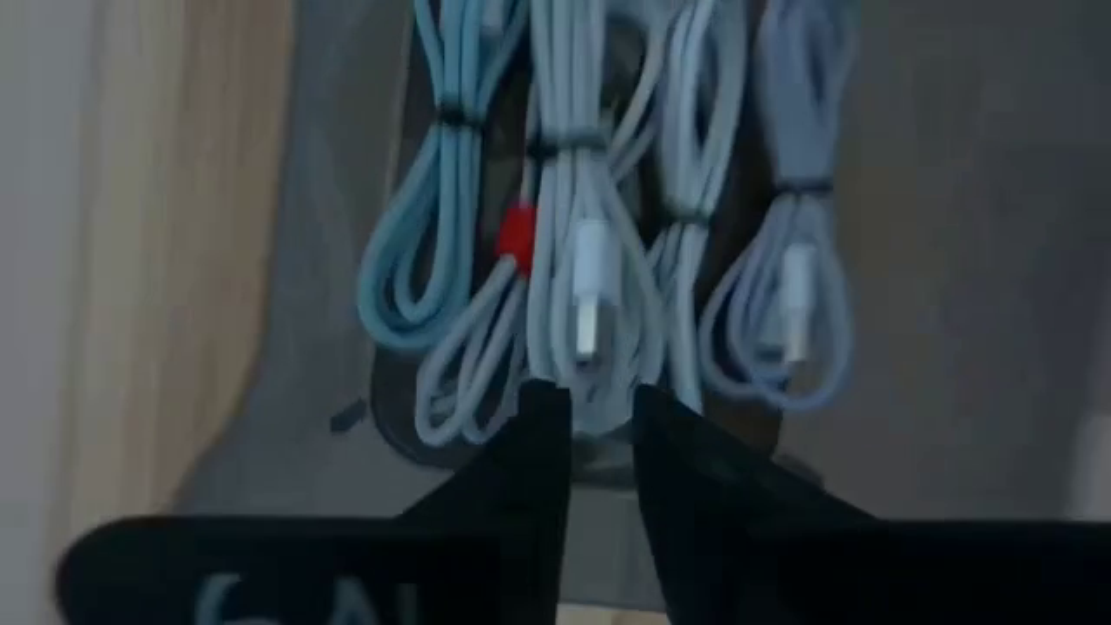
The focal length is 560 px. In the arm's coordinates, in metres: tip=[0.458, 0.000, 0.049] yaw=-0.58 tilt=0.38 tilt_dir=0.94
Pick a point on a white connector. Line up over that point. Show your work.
White connector: pixel (795, 263)
Spot straight below the gripper: (590, 387)
Gap right in the image ≈ 0.053 m
Gap up in the image ≈ 0.035 m
Image right, in the arm's axes = (cos(yaw), sin(yaw)) = (cos(-0.58), sin(-0.58)) = (0.836, -0.548)
Image up, in the arm's axes = (-sin(yaw), cos(yaw)) = (0.548, 0.836)
Move = gap right × image right + gap up × image up = 0.053 × (0.836, -0.548) + 0.035 × (0.548, 0.836) = (0.063, 0.000) m
New position = tip + move = (0.458, 0.000) + (0.063, 0.000) = (0.521, 0.000) m
Length of the move = √(0.063² + 0.000²) = 0.063 m
Lined up already (within 0.02 m)? 0.063 ≥ 0.02, so no
